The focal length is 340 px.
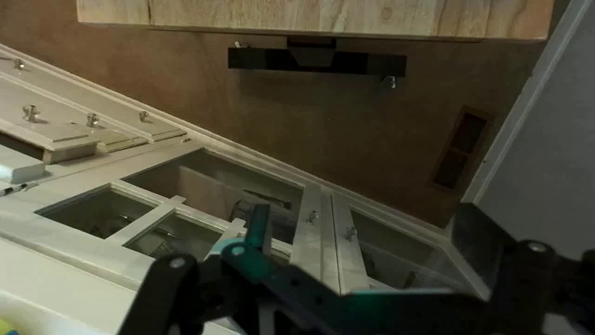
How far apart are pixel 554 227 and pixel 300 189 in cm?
76.1

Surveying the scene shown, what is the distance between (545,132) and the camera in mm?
1147

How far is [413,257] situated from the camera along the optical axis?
1142 millimetres

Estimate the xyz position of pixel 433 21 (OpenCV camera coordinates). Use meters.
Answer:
(0.166, -0.186, 0.427)

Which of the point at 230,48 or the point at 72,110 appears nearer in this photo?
the point at 72,110

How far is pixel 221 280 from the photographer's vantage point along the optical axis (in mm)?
112

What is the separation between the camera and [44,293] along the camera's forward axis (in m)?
0.33

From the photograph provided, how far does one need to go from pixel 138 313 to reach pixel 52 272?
1.178 ft

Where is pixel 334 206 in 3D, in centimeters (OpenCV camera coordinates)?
(11.3, 12.2, 112.1)

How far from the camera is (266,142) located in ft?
4.55

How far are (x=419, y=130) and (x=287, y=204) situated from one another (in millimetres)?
601

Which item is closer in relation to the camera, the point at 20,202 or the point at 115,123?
the point at 20,202

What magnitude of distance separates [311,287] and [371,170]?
1.34m

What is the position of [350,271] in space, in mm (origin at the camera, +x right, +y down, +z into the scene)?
(105, 210, 708)

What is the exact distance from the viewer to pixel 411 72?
1.29m

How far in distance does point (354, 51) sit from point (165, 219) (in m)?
0.96

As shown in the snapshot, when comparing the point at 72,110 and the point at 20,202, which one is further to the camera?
the point at 72,110

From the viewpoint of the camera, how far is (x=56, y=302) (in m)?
0.33

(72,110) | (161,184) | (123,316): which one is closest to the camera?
(123,316)

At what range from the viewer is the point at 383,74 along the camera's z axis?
1.21 meters

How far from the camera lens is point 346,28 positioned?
1.446 ft

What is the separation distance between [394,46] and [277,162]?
62.9 centimetres

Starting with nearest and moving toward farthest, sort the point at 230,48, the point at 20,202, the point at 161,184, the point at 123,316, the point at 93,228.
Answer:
the point at 123,316 → the point at 20,202 → the point at 93,228 → the point at 161,184 → the point at 230,48
